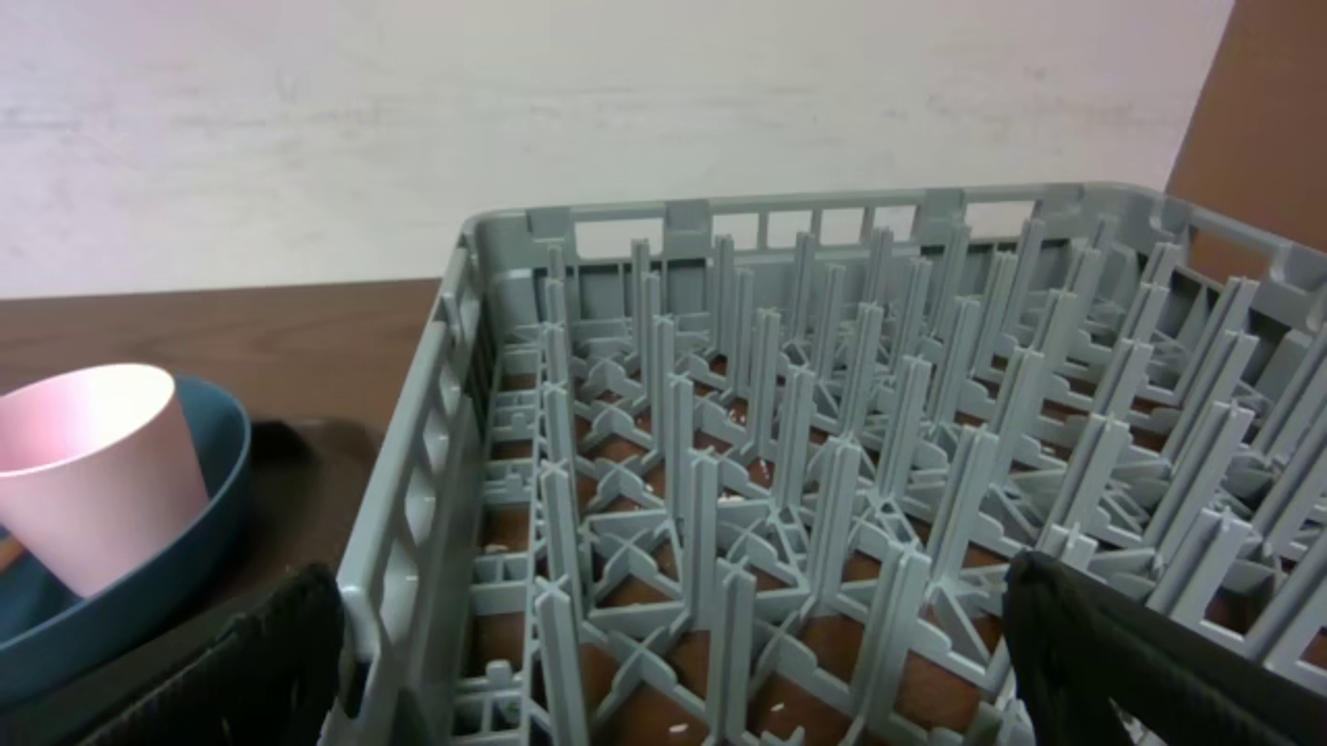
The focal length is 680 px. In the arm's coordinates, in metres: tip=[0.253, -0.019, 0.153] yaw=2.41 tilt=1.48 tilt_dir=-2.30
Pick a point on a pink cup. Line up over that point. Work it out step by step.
Pink cup: pixel (104, 490)
Where the gripper would land: below the image
Offset right in the image ≈ -0.214 m
Offset up in the image ≈ 0.130 m
Image right, in the arm's axes = (cos(yaw), sin(yaw)) = (cos(2.41), sin(2.41)) = (-0.744, 0.668)
Image up, in the arm's axes = (-sin(yaw), cos(yaw)) = (-0.668, -0.744)
Move = offset right · image right + offset up · image up = -0.214 · (-0.744, 0.668) + 0.130 · (-0.668, -0.744) = (0.072, -0.240) m
New position = tip + move = (0.253, -0.019) + (0.072, -0.240) = (0.325, -0.259) m
Length of the move = √(0.072² + (-0.240)²) = 0.251 m
Already lined up (within 0.02 m)? 0.251 ≥ 0.02, so no
